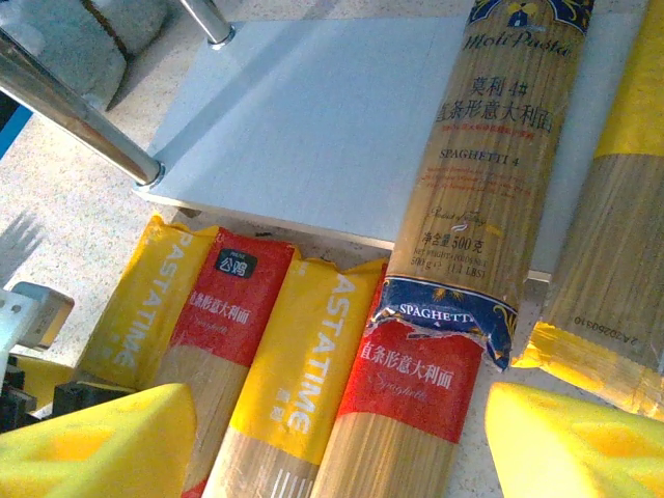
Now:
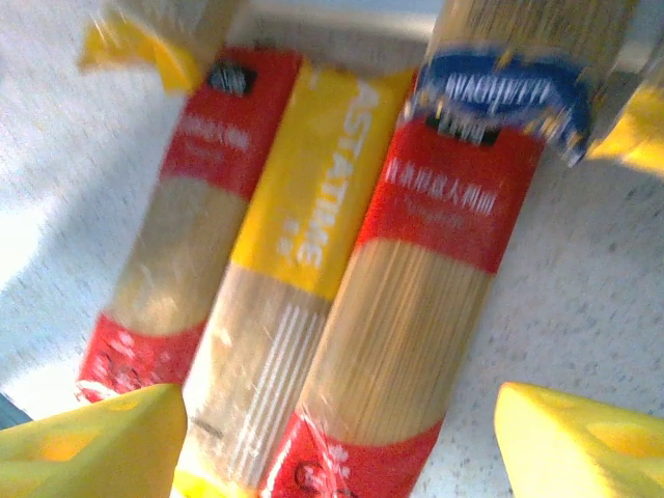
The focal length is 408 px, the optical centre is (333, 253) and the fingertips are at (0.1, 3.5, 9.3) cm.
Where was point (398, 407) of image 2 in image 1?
out of view
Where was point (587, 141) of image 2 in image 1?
[508, 356]
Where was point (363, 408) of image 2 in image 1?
out of view
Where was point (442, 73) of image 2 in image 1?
[395, 301]
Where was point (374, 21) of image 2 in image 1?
[348, 236]
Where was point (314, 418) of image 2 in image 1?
out of view
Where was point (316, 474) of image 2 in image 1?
out of view
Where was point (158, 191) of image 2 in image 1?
[167, 356]
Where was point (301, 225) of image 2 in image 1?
[291, 394]
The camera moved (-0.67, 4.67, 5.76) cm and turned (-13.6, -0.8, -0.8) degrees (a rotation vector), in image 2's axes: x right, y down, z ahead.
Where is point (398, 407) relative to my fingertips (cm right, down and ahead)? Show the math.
In image 1: out of view, so can't triangulate
Depth by eye ~ 21.4 cm
Right of the camera = (x - centre x) * depth / focal length = (398 - 333) * 21.4 / 408 = 3.4 cm
Down from the camera = (y - centre y) * depth / focal length = (407 - 253) * 21.4 / 408 = 8.1 cm
Offset = (right, down, depth) - fingertips = (3.4, 8.1, 21.4) - (0.1, 3.5, 9.3) = (3.3, 4.6, 12.1) cm
Would the fingertips close on that exact spot? no
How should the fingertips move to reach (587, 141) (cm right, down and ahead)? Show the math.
In image 1: (508, 356)
Lens distortion: small
With the camera's turn undone = (508, 356) rotated by (13.6, 0.8, 0.8) degrees = (508, 260)
Shift in y = 260 - 141 = 119 px
Pixels from centre = 260 - 253 = 7 px
Depth = (focal length * move down - pixels from centre * move ahead) / shift = (408 * 4.67 - 7 * 5.76) / 119 = (1905.36 - 40.32) / 119 = 1865.04 / 119 = 15.7 cm
Right of the camera ~ 9.9 cm
Down from the camera ~ -4.4 cm
Offset = (right, down, depth) - fingertips = (9.9, -4.4, 15.7) - (0.1, 3.5, 9.3) = (9.8, -7.9, 6.4) cm
Would the fingertips close on that exact spot? no
